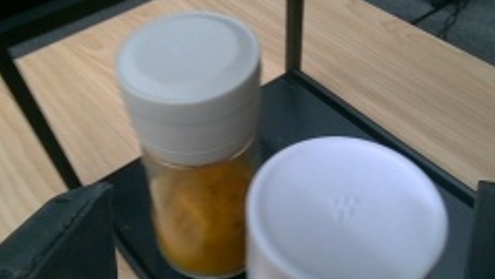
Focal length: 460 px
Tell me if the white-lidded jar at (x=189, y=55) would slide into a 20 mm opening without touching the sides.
Nope.
